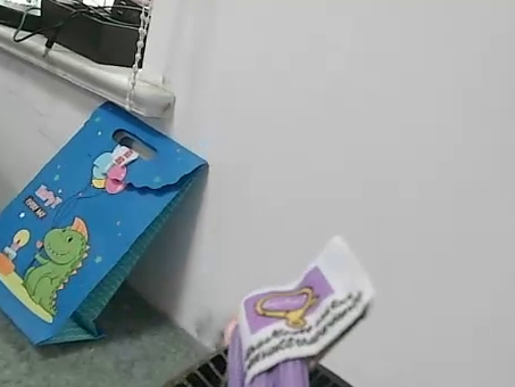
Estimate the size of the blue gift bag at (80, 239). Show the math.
True size ≈ 26.2 cm
Edge pixels: (10, 317), (172, 140)
Size in the image = sqrt((172 - 10)^2 + (317 - 140)^2) = 240 px
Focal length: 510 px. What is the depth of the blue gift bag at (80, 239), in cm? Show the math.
Distance = focal length * true size / size in the image = 510 * 26.2 / 240 = 55.7 cm
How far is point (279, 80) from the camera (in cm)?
50.4
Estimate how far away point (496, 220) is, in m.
0.411
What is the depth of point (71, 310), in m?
0.544
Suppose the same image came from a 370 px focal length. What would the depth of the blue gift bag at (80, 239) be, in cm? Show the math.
Distance = focal length * true size / size in the image = 370 * 26.2 / 240 = 40.4 cm
